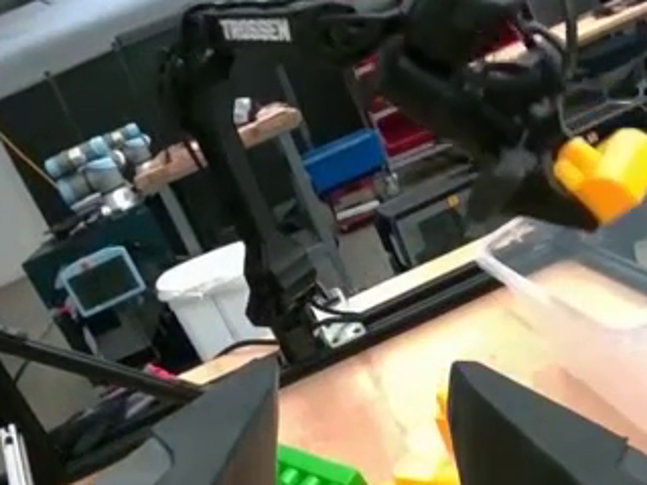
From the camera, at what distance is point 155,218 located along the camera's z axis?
9.258 feet

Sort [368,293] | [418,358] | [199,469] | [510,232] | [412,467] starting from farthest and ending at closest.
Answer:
[368,293], [418,358], [510,232], [412,467], [199,469]

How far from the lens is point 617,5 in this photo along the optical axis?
11.982ft

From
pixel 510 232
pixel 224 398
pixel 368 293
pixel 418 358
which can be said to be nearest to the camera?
pixel 224 398

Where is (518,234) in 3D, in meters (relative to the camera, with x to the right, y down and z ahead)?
(0.186, -0.007, 0.631)

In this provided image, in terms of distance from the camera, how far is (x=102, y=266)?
2.705m

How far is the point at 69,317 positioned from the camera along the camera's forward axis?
285.6 cm

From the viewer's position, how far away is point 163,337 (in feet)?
9.451

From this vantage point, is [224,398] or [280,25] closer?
[224,398]

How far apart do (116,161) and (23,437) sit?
2226mm

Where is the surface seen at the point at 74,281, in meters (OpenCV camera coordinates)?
(-1.044, 0.162, 2.708)

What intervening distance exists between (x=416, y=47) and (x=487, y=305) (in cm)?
41.5

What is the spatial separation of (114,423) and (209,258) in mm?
1742

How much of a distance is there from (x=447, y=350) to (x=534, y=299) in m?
0.255

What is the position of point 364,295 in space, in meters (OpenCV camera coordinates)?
(0.061, 0.080, 0.992)

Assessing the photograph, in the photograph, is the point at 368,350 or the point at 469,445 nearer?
the point at 469,445

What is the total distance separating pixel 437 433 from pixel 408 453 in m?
0.060

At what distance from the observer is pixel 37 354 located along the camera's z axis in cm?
77.5

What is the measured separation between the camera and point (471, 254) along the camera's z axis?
3.204 ft

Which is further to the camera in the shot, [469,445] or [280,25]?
[280,25]

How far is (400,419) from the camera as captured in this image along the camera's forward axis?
673 mm

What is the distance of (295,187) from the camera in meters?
3.283

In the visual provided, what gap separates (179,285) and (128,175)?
708mm
